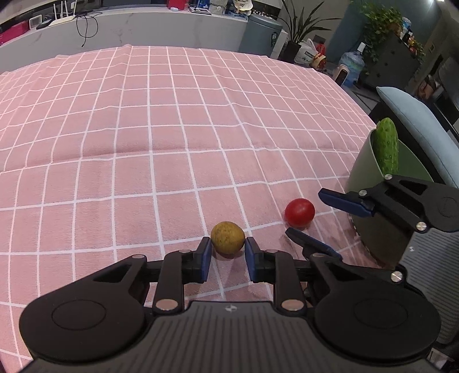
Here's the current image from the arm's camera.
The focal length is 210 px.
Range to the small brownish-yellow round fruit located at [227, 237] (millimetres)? roughly 152 millimetres
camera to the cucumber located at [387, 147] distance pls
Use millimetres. roughly 201 millimetres
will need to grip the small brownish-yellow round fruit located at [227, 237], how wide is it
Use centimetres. roughly 3 centimetres
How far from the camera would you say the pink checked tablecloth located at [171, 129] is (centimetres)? roughly 23 centimetres
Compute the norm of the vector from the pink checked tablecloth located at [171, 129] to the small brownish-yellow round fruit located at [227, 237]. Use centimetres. roughly 15 centimetres
